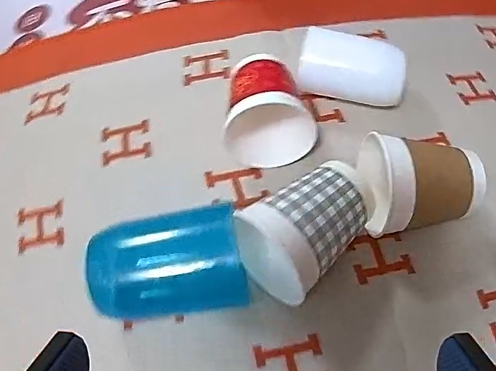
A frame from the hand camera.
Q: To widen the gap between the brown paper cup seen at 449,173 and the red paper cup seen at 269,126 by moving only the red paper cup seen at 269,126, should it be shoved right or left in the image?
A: Left
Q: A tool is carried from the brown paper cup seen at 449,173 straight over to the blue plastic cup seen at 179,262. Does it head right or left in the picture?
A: Left
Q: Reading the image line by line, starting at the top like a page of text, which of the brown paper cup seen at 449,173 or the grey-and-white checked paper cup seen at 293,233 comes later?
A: The grey-and-white checked paper cup
